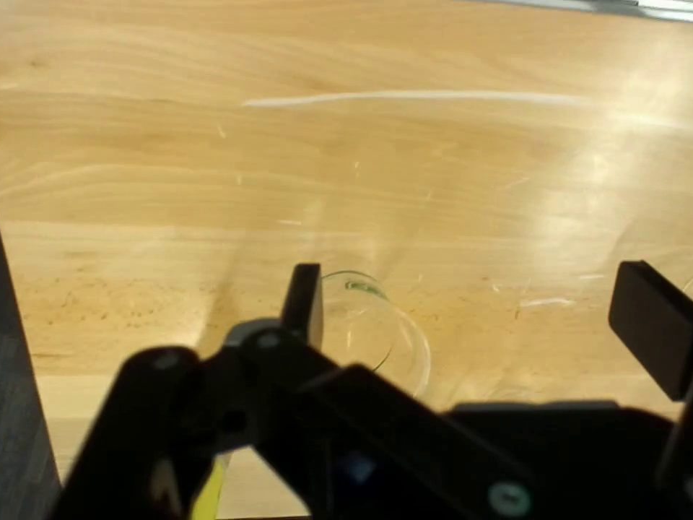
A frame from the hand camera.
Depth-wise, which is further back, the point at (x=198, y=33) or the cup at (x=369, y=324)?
the cup at (x=369, y=324)

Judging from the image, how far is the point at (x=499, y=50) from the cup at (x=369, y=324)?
0.221 metres

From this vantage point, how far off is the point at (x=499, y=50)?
0.345 metres

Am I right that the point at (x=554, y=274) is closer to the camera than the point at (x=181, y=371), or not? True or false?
false

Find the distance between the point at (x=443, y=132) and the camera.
0.365 metres

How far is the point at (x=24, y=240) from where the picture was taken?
0.387 metres

